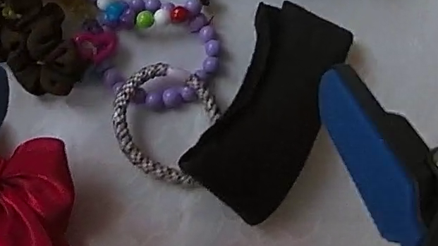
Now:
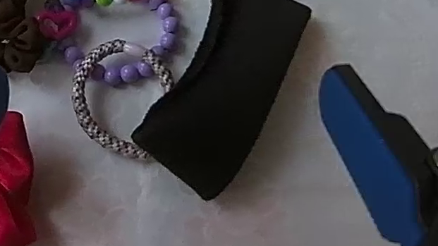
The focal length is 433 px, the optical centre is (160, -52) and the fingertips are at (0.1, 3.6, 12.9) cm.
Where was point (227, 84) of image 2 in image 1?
[272, 110]
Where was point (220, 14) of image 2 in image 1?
[267, 39]
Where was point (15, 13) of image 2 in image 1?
[53, 34]
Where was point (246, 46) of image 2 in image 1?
[293, 72]
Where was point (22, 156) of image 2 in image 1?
[62, 184]
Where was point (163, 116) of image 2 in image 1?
[211, 143]
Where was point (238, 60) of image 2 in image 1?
[283, 86]
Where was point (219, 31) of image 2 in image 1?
[267, 56]
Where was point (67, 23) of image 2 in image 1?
[106, 45]
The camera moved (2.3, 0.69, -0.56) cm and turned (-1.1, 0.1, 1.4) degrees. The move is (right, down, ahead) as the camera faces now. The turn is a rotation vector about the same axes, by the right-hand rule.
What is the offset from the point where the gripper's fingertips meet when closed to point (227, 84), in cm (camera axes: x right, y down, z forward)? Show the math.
Same point in image 1: (272, 110)
Lens distortion: too large to triangulate
Estimated depth ≈ 18.5 cm
Right of the camera ≈ 3.0 cm
Down from the camera ≈ 6.1 cm
From the fingertips = (right, down, depth) − fingertips = (3.0, 6.1, 18.5) − (0.1, 3.6, 12.9) = (2.9, 2.5, 5.6) cm
If I closed now, would that point be between the fingertips? no
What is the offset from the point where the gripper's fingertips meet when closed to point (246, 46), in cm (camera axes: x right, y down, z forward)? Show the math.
Same point in image 1: (293, 72)
Lens distortion: too large to triangulate
Estimated depth ≈ 19.8 cm
Right of the camera ≈ 4.1 cm
Down from the camera ≈ 4.6 cm
From the fingertips = (right, down, depth) − fingertips = (4.1, 4.6, 19.8) − (0.1, 3.6, 12.9) = (4.0, 1.0, 6.9) cm
If I closed now, would that point be between the fingertips? no
